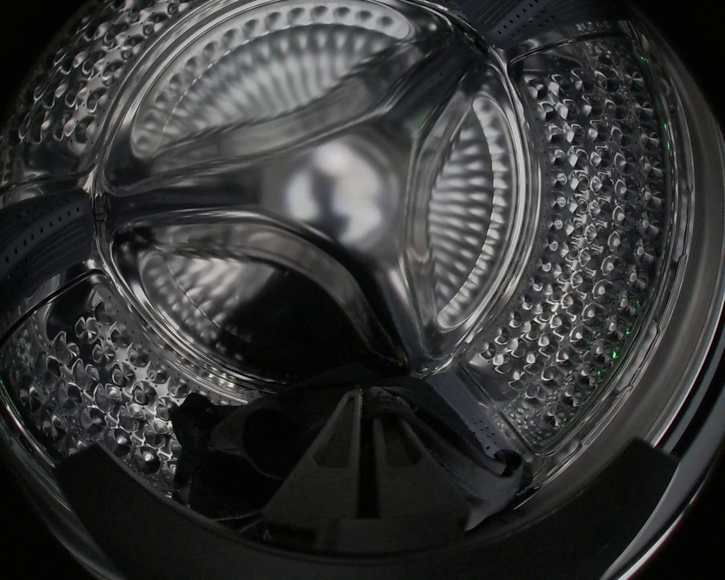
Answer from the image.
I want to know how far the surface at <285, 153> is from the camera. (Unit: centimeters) 11
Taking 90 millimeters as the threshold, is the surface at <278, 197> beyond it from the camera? Yes
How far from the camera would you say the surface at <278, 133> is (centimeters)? 10
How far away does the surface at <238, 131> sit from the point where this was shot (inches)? 4
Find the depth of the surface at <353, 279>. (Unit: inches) 6
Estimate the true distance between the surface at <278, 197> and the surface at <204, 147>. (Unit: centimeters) 7
